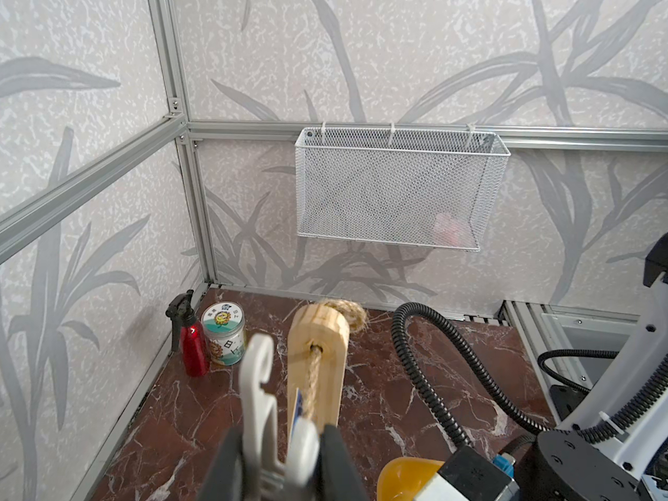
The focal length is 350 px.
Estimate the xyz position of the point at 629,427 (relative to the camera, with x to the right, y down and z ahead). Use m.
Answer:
(0.217, 0.124, 0.303)

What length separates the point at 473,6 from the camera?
0.60 metres

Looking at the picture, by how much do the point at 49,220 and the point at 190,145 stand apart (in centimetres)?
39.5

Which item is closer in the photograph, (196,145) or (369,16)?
(369,16)

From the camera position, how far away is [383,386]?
68.4 cm

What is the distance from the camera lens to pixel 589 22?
0.60 m

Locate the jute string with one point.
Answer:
(315,371)

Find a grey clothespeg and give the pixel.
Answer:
(261, 393)

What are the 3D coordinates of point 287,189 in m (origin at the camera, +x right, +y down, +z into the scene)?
(-0.110, -0.129, 0.794)

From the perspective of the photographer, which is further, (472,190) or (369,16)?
(472,190)

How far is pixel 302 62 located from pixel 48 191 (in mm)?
473

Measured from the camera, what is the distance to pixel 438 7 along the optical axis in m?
0.60

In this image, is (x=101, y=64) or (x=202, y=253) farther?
(x=202, y=253)

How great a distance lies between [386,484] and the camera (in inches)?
19.41

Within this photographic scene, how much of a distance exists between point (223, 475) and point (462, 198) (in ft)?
2.36

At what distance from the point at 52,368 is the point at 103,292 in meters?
0.13

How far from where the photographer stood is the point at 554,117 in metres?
0.68

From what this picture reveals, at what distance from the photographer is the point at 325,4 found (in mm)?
604

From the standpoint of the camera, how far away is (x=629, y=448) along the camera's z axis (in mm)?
302
